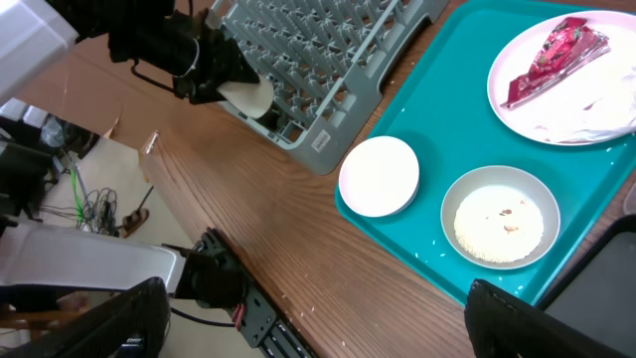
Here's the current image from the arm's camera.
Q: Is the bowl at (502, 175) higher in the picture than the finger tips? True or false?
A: true
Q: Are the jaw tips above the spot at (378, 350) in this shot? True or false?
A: true
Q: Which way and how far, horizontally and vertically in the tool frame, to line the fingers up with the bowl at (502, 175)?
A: 22.8cm to the right, 9.0cm down
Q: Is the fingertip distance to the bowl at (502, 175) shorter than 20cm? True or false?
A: false
